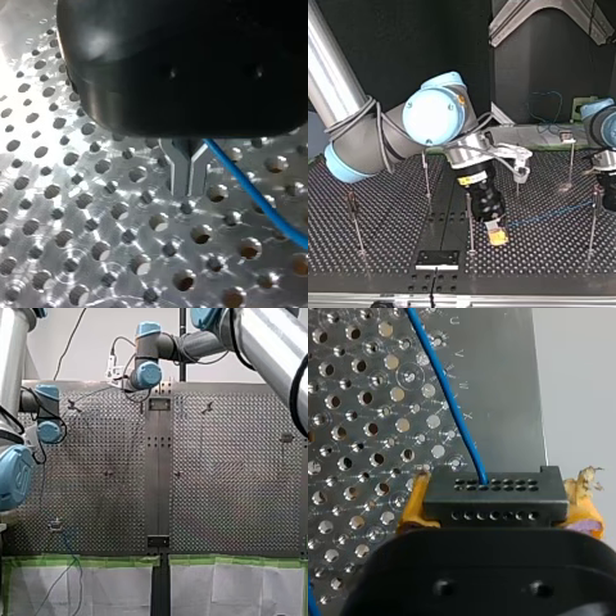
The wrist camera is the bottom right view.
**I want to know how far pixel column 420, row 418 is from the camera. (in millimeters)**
Depth: 262 millimeters.

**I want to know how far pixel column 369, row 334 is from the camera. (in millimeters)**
Depth: 257 millimeters.

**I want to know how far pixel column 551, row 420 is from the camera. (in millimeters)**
Depth: 277 millimeters.

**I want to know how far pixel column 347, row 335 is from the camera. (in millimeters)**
Depth: 254 millimeters.

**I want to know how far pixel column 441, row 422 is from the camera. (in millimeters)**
Depth: 263 millimeters.

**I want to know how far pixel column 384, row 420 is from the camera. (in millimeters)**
Depth: 259 millimeters.

